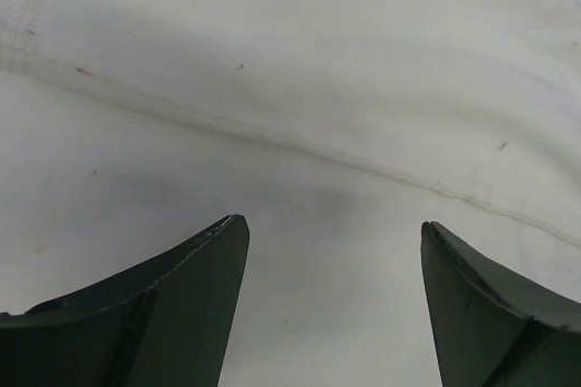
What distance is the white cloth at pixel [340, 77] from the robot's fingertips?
7.0 centimeters
